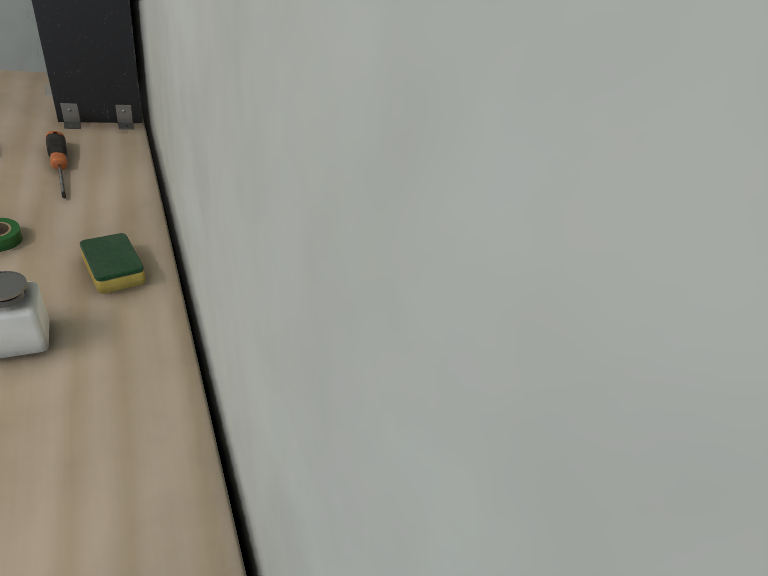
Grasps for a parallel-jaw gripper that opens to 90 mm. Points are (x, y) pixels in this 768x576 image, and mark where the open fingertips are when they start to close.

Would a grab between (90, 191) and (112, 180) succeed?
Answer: No

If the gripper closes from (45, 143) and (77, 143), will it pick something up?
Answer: No

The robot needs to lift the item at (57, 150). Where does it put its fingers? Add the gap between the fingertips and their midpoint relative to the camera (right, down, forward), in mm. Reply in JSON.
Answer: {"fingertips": [[42, 152], [73, 160]], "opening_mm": 60, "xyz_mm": [-610, -246, 938]}

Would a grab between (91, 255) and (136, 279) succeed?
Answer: No

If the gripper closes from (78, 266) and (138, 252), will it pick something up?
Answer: Yes

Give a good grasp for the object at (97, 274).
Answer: [[81, 274], [143, 260]]

